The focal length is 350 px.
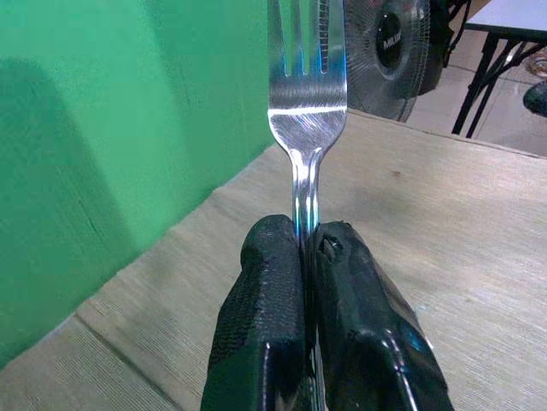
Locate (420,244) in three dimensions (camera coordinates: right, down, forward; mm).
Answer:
(136, 36, 327)

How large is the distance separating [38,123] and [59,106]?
0.057ft

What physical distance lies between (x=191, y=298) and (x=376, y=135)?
0.316m

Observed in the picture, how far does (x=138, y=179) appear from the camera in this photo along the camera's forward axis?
30.0 cm

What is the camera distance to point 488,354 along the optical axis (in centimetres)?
25.0

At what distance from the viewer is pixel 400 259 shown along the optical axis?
0.316 m

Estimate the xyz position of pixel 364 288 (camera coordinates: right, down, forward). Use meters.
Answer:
(0.017, 0.015, 0.065)

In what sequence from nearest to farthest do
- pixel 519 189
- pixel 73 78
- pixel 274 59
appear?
pixel 274 59 → pixel 73 78 → pixel 519 189

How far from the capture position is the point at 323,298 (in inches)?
2.74

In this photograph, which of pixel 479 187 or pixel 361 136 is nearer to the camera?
pixel 479 187

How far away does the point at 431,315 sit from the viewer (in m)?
0.276

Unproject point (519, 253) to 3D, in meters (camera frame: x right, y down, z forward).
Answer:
(0.217, 0.042, 0.307)

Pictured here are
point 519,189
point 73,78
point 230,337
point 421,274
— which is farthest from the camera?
point 519,189

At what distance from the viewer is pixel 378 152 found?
17.17 inches

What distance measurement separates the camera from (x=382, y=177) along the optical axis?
40.1 centimetres

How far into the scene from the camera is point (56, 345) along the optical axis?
0.282 meters

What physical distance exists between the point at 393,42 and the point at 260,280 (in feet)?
2.410

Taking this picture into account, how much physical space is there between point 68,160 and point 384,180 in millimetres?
312

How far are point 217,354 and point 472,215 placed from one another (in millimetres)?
354

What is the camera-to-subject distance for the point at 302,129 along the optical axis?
0.376ft

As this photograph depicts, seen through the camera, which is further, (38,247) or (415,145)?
(415,145)

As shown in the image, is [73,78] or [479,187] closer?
[73,78]

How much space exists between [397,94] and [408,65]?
0.219 ft
